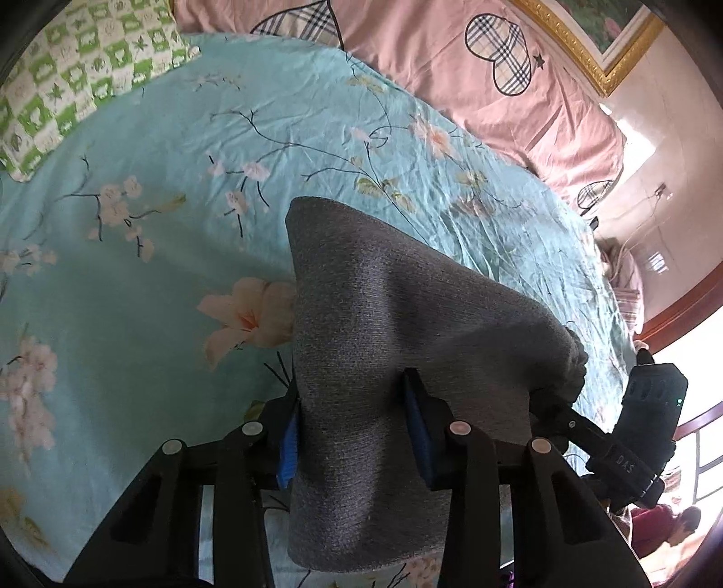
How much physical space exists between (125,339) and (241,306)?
83 mm

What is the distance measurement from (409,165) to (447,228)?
0.120 meters

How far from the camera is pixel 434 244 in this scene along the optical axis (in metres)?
0.289

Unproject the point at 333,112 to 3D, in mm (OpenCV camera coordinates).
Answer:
(-34, -277, 340)

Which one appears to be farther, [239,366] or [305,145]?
[305,145]

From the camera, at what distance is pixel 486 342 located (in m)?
0.142

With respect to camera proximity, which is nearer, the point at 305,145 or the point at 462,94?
the point at 305,145

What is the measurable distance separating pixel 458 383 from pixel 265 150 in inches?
10.91

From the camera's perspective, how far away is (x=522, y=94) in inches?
17.19

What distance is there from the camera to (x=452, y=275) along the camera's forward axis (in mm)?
140

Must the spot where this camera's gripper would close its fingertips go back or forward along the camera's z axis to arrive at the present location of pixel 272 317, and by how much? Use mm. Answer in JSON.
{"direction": "forward", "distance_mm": 50}

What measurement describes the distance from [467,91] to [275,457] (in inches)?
26.73

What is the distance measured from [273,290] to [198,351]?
6.8cm

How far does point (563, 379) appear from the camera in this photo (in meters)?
0.156

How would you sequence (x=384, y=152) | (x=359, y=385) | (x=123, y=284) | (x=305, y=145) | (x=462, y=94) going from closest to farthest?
(x=359, y=385) → (x=123, y=284) → (x=305, y=145) → (x=384, y=152) → (x=462, y=94)

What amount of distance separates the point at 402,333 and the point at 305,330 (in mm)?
46

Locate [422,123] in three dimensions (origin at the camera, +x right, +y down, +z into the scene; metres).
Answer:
(0.124, -0.333, 0.436)

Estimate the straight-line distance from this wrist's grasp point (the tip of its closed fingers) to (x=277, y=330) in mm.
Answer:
72

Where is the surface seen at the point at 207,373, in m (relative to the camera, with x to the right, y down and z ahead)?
(-0.089, 0.043, 0.146)

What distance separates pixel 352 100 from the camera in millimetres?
375

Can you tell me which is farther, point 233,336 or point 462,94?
point 462,94

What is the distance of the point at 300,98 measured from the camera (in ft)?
1.060

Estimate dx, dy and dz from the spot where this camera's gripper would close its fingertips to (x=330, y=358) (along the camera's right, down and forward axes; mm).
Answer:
(-10, -12, -22)

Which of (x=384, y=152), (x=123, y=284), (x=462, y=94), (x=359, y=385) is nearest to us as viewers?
(x=359, y=385)

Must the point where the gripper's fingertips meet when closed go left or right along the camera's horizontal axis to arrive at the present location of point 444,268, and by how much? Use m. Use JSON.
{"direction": "right", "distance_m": 0.047}

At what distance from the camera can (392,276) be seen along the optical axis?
13.0 centimetres

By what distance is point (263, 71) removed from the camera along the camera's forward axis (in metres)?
0.318
